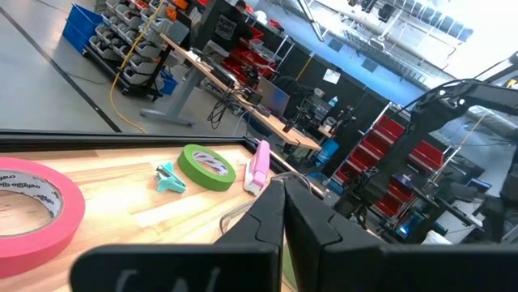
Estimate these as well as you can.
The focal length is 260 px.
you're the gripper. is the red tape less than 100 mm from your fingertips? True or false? False
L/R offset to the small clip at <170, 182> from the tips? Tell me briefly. Maybe 153 mm to the left.
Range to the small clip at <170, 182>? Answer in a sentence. It's 409 mm away.
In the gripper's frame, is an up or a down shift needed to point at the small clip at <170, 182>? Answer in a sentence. Shift down.
